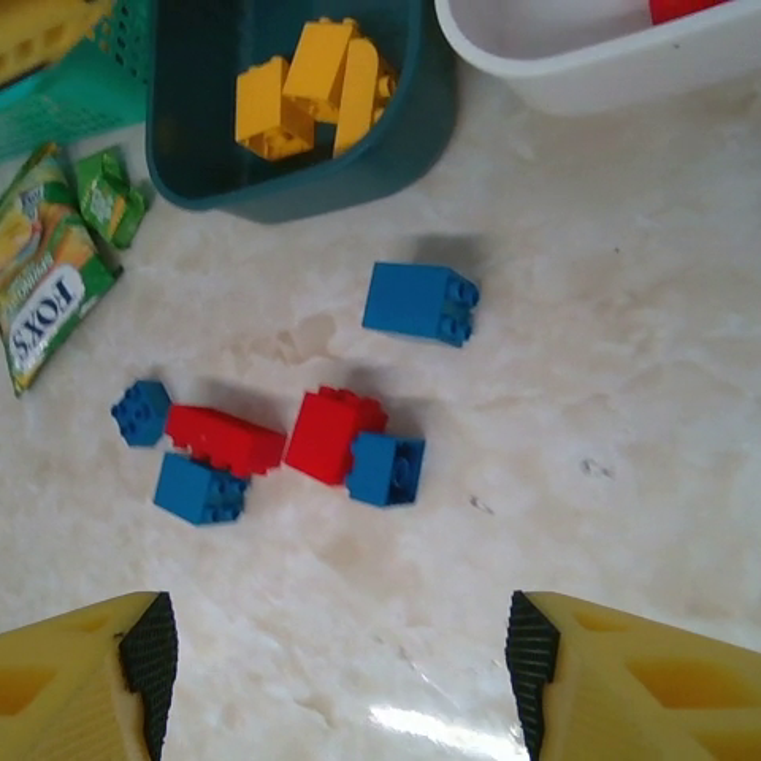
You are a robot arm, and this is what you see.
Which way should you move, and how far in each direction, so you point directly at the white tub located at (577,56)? Move 82 mm right and 83 mm up.
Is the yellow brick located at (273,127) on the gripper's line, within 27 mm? Nope.
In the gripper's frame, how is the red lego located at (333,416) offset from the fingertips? Go 3 mm left, 67 mm down and 189 mm forward.
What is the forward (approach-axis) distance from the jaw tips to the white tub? Around 172 mm forward.
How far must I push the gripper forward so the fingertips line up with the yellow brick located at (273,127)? 287 mm along the approach axis.
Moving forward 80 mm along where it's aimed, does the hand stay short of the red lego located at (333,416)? Yep.
